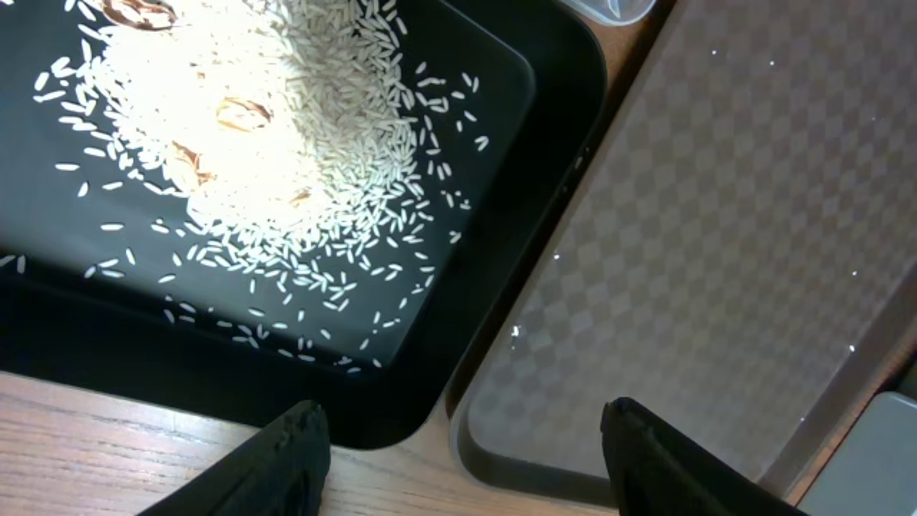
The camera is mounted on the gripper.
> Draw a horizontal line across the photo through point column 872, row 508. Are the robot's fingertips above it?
Yes.
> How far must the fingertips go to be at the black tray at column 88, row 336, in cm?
Estimated at 15.8 cm.
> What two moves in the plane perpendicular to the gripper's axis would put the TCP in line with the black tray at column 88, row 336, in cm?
Shift 13.9 cm to the left and 2.9 cm down.
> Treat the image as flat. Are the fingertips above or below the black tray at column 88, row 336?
In the image, the fingertips are below the black tray at column 88, row 336.
